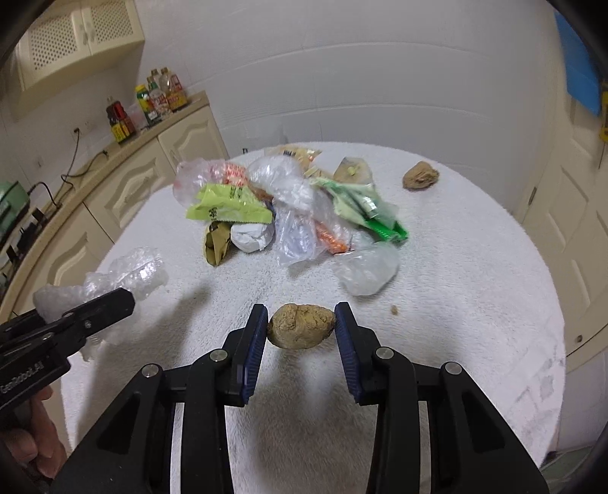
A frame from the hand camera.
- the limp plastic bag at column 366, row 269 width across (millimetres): 30
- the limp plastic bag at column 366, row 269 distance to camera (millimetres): 142
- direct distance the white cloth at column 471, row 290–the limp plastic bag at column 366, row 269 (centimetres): 8.5
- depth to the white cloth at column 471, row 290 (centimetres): 13.3
